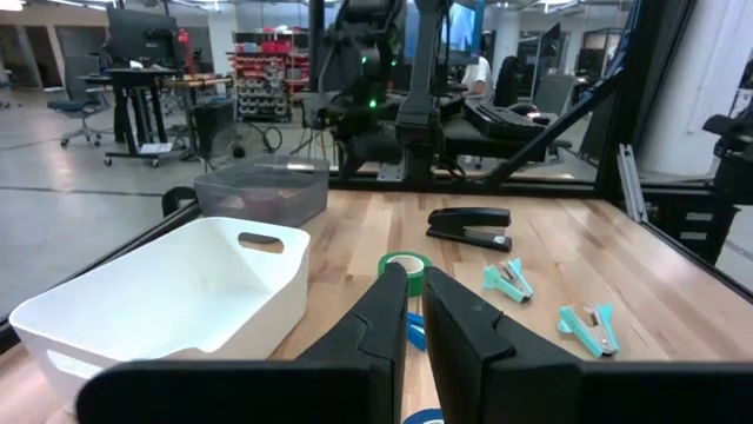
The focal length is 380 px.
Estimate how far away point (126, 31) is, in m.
2.718
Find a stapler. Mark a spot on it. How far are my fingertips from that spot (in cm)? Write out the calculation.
Where the fingertips would meet: pixel (415, 282), depth ≈ 11.0 cm
Stapler: pixel (451, 219), depth ≈ 56.1 cm
Ahead = object depth - fingertip depth = 56.1 - 11.0 = 45.1 cm
Right of the fingertips ≈ 9.5 cm
Down from the fingertips ≈ -1.4 cm
Total distance = √(ahead² + right² + down²) = √(45.1² + 9.5² + (-1.4)²) = 46.1 cm
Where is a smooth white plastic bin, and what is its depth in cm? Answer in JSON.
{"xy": [197, 298], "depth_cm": 38.7}
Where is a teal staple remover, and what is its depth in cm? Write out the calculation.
Pixel: (511, 283)
Edge pixels: (486, 289), (525, 278)
Size in the image = √((525 - 486)² + (289 - 278)²) = 41 px
Physical size ≈ 4.6 cm
Distance from the camera = focal length × physical size / size in the image = 380 × 4.6 / 41 = 42.6 cm
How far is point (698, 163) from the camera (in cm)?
298.2
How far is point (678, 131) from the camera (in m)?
3.086
